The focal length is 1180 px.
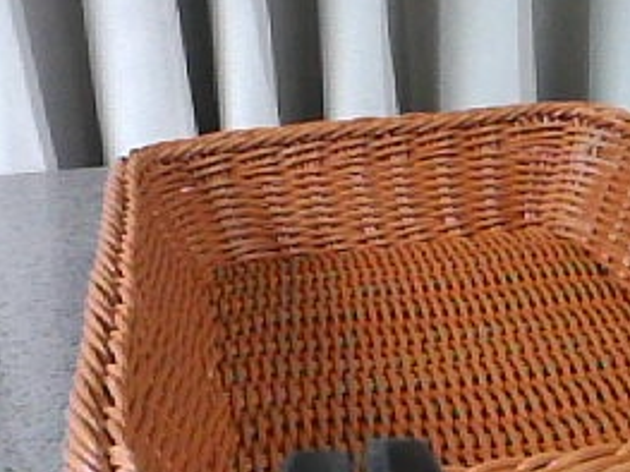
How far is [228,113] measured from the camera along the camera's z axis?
725mm

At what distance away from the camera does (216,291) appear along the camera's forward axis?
493mm

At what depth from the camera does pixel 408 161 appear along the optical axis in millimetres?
532

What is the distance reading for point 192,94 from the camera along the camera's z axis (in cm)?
73.2

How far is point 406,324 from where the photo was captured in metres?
0.449

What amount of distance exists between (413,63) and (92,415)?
0.497 m

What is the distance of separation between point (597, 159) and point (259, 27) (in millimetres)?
261

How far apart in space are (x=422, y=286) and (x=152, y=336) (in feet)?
0.515

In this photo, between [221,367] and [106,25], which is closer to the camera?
[221,367]

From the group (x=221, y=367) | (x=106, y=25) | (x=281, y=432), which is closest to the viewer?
(x=281, y=432)

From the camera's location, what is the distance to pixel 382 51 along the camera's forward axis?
72.0cm

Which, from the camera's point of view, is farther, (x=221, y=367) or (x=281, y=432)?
(x=221, y=367)

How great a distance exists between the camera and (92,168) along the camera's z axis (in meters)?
0.730

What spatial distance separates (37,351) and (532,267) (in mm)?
205

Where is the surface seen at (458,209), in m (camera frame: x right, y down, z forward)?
(0.066, -0.012, 0.535)

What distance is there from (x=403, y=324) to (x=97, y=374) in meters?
0.167

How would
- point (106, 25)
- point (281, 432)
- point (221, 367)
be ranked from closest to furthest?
point (281, 432) → point (221, 367) → point (106, 25)

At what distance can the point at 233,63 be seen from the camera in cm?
71.2

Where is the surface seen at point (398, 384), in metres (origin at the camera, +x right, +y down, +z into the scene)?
(0.029, 0.051, 0.404)

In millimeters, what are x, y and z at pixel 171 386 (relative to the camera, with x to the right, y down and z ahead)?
(-41, 43, 343)

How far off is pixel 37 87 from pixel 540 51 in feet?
1.022

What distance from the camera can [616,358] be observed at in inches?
16.16
